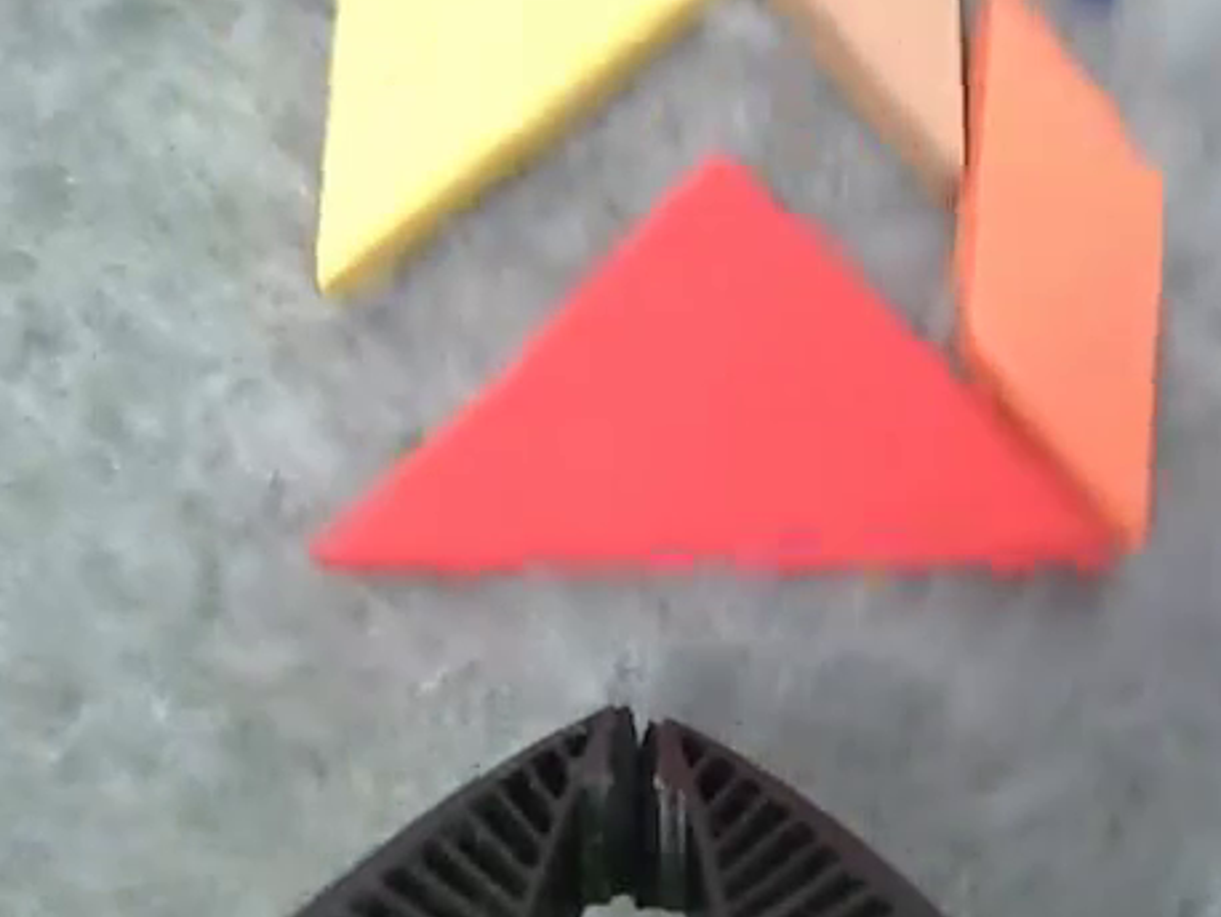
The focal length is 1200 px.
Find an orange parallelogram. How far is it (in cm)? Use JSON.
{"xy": [1065, 246], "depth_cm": 14.7}
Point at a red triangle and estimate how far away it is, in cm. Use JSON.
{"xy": [721, 406], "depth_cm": 14.1}
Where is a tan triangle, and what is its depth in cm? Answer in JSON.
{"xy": [886, 25], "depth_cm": 14.8}
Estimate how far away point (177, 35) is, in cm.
14.4
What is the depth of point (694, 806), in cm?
11.1
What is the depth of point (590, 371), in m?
0.14
